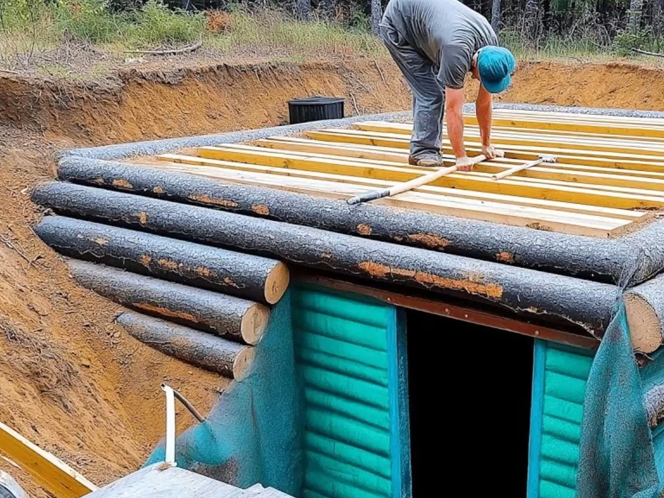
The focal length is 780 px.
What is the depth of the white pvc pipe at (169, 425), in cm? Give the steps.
Endpoints: (167, 384), (170, 466)
Physical size ≈ 32.9 cm
Apparent size = √((170 − 167)² + (466 − 384)²) = 82 px
Distance from the camera = focal length × physical size ÷ apparent size = 780 × 32.9 ÷ 82 = 313.0 cm
